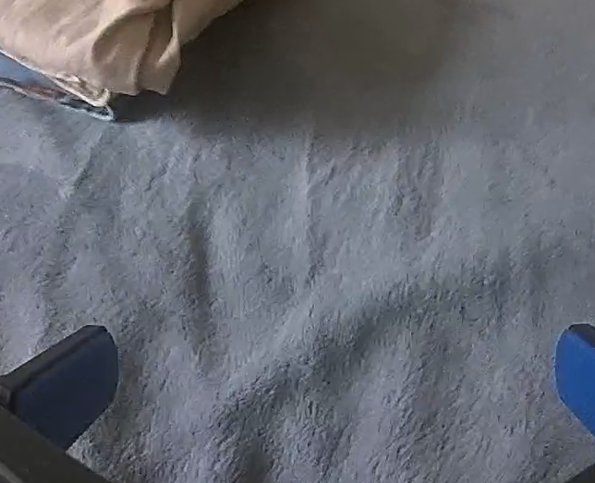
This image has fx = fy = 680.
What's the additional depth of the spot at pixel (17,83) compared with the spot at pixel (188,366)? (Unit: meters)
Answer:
How much farther the spot at pixel (17,83) is than the spot at pixel (188,366) from the camera: 0.088 m.
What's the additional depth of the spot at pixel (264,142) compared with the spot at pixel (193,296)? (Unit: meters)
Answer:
How much farther the spot at pixel (264,142) is than the spot at pixel (193,296) from the camera: 0.053 m.
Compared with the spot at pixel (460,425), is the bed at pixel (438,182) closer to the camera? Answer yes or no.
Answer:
no
